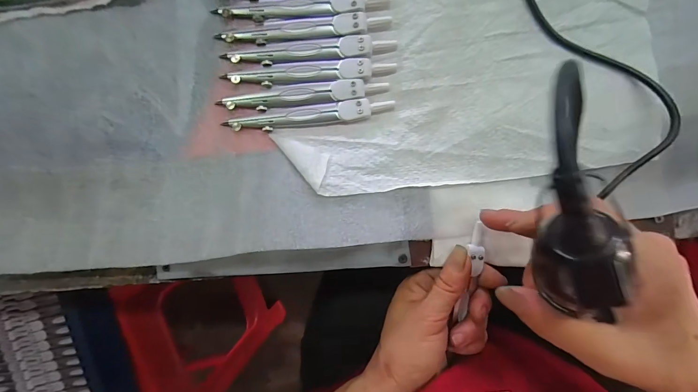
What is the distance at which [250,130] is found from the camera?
0.812 ft

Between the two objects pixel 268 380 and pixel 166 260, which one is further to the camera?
pixel 268 380

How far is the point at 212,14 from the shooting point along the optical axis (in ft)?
0.795

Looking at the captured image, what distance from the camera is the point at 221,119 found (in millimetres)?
250

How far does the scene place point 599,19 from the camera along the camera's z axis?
0.767 ft

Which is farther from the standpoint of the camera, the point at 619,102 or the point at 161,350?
the point at 161,350

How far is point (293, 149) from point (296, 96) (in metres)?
0.041

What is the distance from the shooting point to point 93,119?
0.245 m

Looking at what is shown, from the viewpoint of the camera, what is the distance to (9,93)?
0.242 m

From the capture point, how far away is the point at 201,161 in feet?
0.815

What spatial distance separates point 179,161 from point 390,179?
0.540 feet

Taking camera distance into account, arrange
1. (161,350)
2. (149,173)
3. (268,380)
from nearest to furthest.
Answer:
(149,173) → (161,350) → (268,380)

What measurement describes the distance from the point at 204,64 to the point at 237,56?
28 millimetres

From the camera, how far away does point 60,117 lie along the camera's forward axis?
24.5 cm

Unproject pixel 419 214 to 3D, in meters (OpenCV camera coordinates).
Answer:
(0.052, 0.013, 0.236)

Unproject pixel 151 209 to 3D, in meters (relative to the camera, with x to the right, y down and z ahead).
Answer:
(-0.154, 0.010, 0.249)

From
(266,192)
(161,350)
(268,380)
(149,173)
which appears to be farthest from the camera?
(268,380)

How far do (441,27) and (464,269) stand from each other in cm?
17.8

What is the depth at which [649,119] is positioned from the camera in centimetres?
23.1

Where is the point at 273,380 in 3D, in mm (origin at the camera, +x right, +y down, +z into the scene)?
(-238, 579, 1008)

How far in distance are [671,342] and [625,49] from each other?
20.0 centimetres

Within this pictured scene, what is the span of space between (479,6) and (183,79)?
229 mm
